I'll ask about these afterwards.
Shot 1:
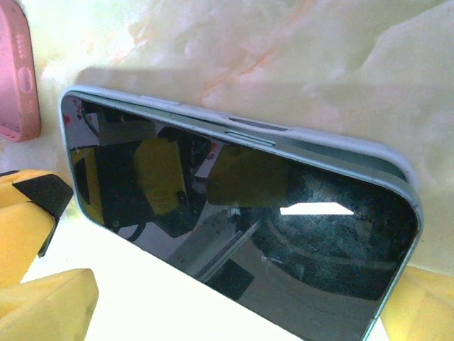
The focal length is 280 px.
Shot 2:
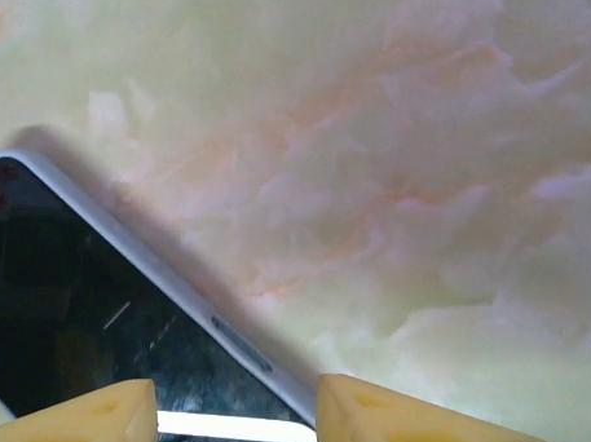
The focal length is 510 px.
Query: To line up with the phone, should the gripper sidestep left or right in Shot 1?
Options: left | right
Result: right
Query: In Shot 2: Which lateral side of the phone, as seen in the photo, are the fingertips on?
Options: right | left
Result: right
